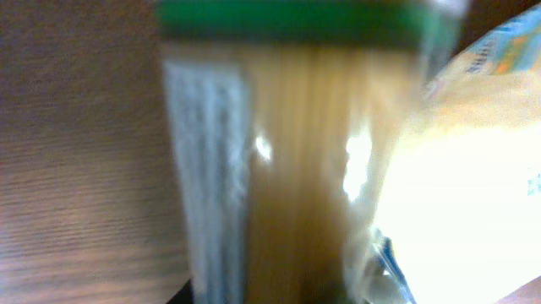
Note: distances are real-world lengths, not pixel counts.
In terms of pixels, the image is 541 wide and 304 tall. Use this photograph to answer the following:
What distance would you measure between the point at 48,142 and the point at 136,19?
5.9cm

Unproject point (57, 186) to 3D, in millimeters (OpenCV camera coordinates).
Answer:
(-88, 15, 113)

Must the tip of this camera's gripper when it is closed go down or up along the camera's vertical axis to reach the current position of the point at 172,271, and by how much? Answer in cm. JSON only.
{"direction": "down", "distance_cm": 2.5}

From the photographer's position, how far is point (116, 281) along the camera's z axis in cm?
13.2

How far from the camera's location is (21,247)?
119mm

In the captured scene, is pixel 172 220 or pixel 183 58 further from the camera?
pixel 172 220

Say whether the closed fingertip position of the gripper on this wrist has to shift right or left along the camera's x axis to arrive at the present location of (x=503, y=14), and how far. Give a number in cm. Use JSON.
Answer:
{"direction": "right", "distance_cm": 9.6}

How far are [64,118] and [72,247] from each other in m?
0.06

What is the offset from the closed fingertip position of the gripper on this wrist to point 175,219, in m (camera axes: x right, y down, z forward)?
(-0.043, -0.003, 0.032)

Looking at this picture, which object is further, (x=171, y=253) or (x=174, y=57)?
(x=171, y=253)

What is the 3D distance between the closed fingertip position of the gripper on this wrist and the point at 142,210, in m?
0.06

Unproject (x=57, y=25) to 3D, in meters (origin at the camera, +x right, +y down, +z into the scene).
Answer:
(-0.073, -0.043, 0.094)

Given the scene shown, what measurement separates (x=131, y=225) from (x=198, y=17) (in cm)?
9.4

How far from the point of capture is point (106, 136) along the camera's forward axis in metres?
0.11

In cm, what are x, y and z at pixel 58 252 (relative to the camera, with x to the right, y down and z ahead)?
(-9.4, 4.6, 12.3)

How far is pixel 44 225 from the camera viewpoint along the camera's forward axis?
0.12 metres

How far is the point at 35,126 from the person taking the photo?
0.10 m

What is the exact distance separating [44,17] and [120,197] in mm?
72

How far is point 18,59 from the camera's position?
95mm

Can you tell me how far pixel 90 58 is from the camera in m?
0.10

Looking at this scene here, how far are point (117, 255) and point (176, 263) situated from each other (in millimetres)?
27

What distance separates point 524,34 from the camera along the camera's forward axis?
0.344 feet

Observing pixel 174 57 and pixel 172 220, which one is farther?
pixel 172 220

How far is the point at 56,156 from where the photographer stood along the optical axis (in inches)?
4.28

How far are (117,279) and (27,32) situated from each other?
0.11m
